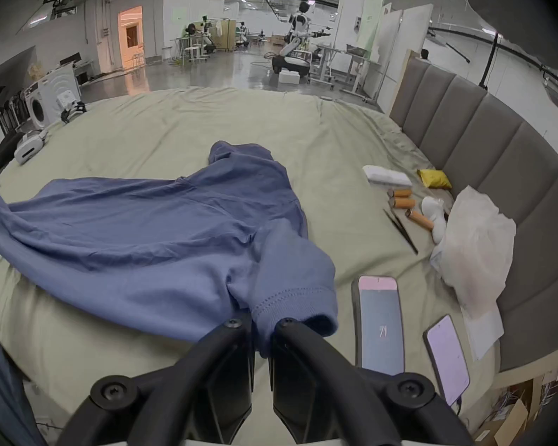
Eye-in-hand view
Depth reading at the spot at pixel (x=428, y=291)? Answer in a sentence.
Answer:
The spot at pixel (x=428, y=291) sits about 28.6 cm away.
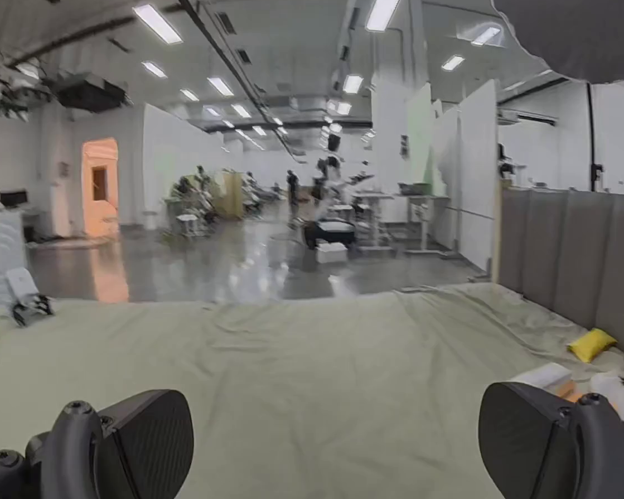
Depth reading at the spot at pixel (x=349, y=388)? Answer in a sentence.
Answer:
The spot at pixel (x=349, y=388) sits about 54.4 cm away.
